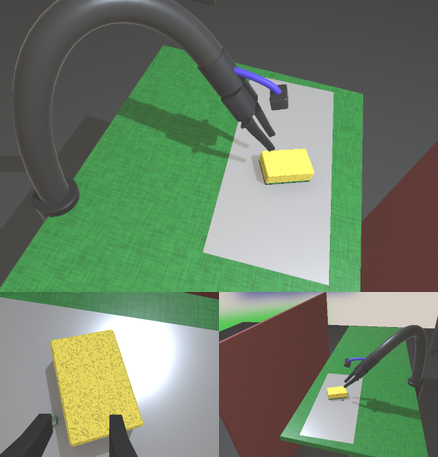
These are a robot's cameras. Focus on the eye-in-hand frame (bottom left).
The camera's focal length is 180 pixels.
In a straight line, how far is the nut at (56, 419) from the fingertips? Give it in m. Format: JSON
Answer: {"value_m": 0.085}
